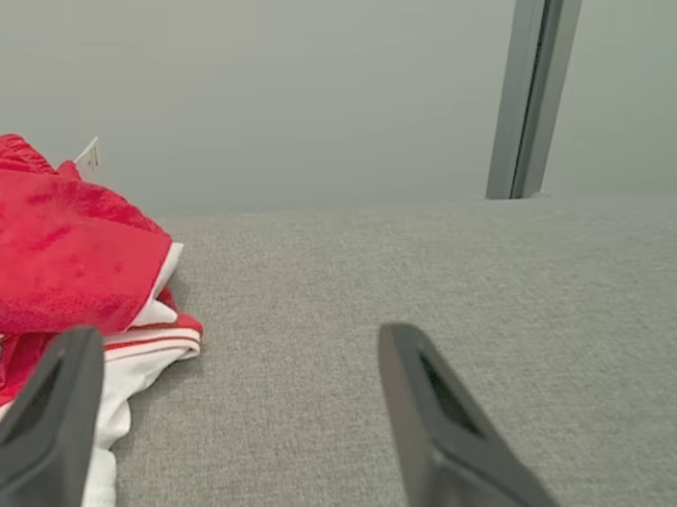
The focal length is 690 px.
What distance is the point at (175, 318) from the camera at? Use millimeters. ~294 mm
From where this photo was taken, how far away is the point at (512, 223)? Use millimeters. ~444 mm
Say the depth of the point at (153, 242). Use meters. ~0.323 m
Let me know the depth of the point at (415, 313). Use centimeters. ~33.0 cm
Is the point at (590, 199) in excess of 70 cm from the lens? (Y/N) N
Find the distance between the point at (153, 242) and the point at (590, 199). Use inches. ~12.2 in
